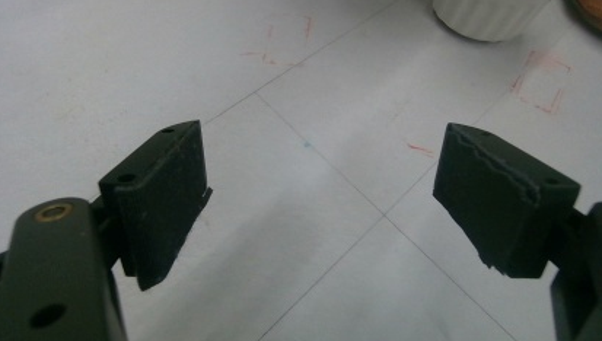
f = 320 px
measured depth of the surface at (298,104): 17 cm
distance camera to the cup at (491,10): 17 cm
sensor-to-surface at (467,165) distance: 9 cm
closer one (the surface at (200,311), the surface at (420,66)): The surface at (200,311)
